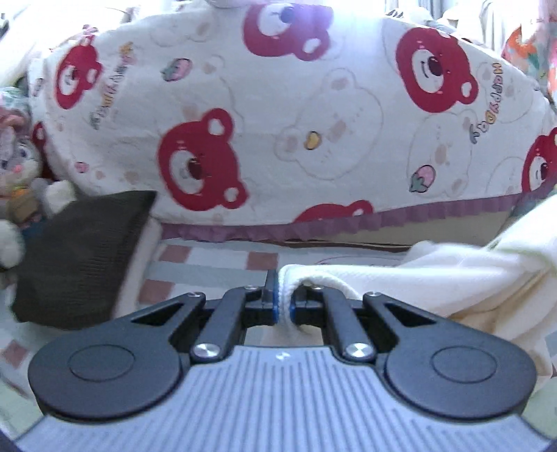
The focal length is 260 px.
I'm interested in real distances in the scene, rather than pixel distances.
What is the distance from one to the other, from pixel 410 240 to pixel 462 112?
1.238 feet

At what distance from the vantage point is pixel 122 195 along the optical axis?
1.631ft

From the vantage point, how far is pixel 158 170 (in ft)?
1.98

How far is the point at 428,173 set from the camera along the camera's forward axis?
0.57m

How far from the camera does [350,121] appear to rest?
537 mm

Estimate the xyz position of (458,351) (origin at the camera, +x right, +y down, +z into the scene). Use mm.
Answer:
(47, 35, 53)

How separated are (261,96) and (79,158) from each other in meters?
0.55

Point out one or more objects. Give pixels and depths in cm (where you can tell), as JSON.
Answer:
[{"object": "bear quilt", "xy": [279, 122], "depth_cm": 54.8}, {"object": "cream garment", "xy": [453, 278]}]

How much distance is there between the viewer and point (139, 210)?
0.48 metres

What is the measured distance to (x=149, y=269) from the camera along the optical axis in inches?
20.22

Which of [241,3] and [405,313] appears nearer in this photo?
[405,313]

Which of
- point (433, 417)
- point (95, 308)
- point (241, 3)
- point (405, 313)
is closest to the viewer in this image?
point (433, 417)

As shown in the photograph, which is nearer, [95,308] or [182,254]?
[95,308]

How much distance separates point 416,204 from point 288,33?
20.64 inches

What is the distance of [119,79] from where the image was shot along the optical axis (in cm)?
50.5

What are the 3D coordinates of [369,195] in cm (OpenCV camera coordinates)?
(20.4, -6.9, 60.6)

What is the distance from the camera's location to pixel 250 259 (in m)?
0.59

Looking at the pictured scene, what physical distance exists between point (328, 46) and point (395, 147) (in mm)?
284
